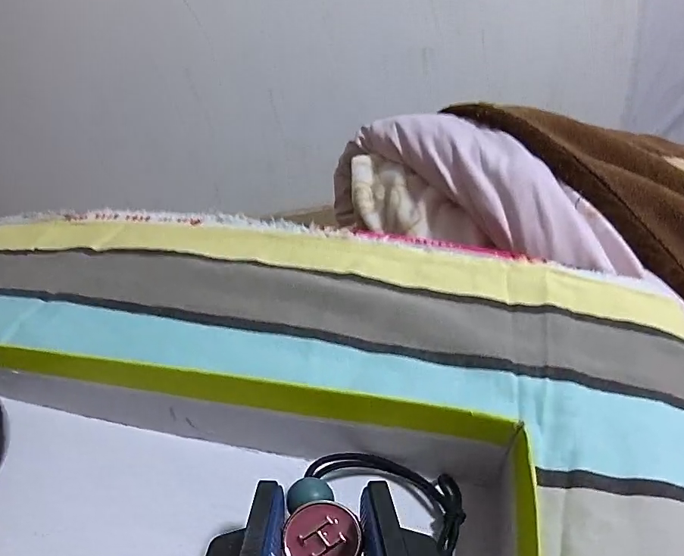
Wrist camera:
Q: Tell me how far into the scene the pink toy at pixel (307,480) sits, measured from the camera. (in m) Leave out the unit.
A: Not found
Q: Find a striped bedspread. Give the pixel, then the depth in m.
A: (246,296), 0.233 m
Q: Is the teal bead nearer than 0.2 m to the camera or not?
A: Yes
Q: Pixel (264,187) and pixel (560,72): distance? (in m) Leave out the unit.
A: 0.975
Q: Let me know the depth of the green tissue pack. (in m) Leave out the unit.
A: Not in this picture
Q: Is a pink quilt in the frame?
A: Yes
